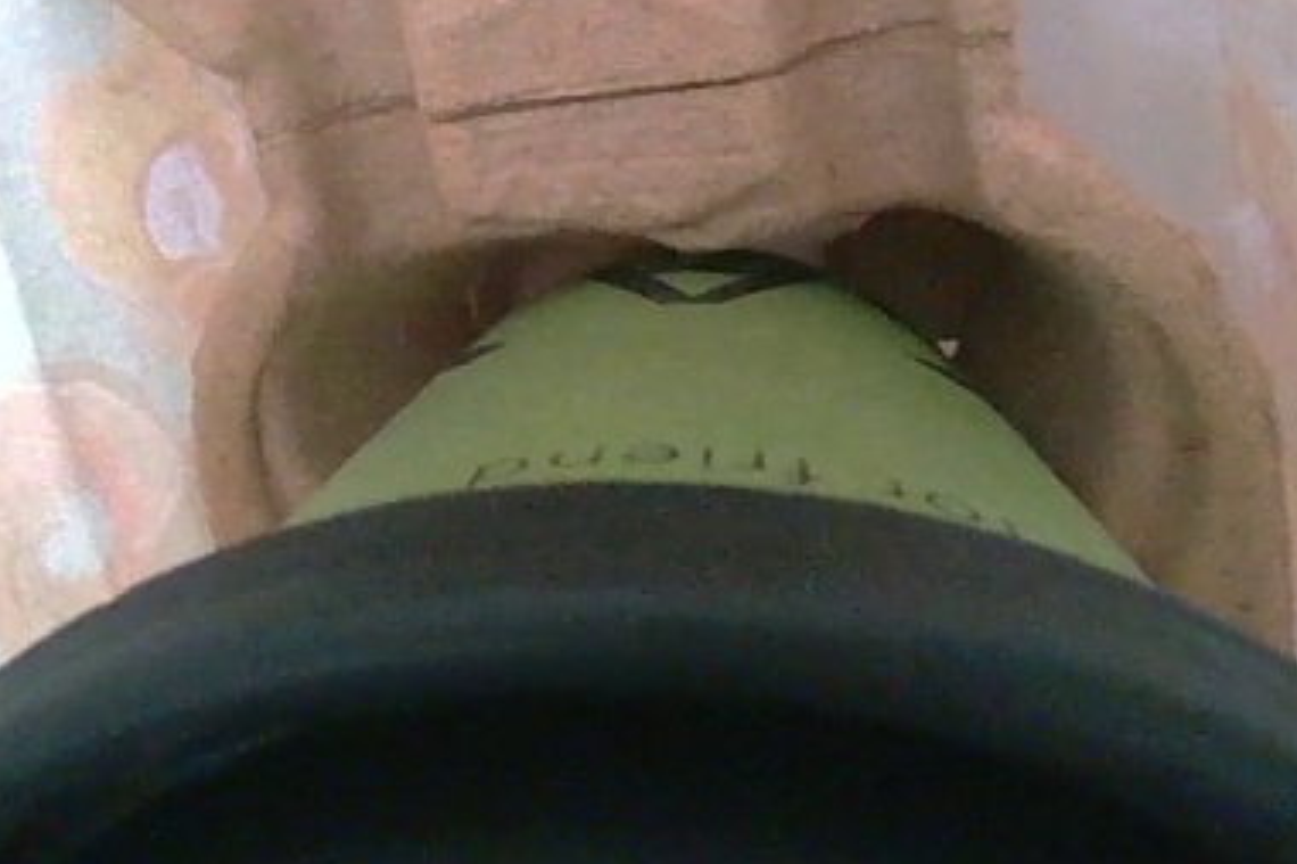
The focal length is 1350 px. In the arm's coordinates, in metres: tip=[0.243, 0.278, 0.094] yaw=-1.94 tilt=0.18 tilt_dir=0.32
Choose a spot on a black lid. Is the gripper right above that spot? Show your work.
Black lid: at (547, 780)
Going straight down, the gripper lands at: (717, 347)
Error right in the picture ~ 0.000 m
Error up in the picture ~ 0.023 m (measured parallel to the ground, though from here the point appears below the landing spot)
Picture right, in the arm's axes = (cos(yaw), sin(yaw)) = (cos(-1.94), sin(-1.94)) = (-0.361, -0.933)
Picture up, in the arm's axes = (-sin(yaw), cos(yaw)) = (0.933, -0.361)
Move = error right * picture right + error up * picture up = 0.000 * (-0.361, -0.933) + 0.023 * (0.933, -0.361) = (0.021, -0.008) m
Goal = tip + move = (0.243, 0.278) + (0.021, -0.008) = (0.264, 0.270) m
Length of the move = sqrt(0.021**2 + (-0.008)**2) = 0.022 m
Lined up (within 0.02 m)? 0.022 >= 0.02, so no
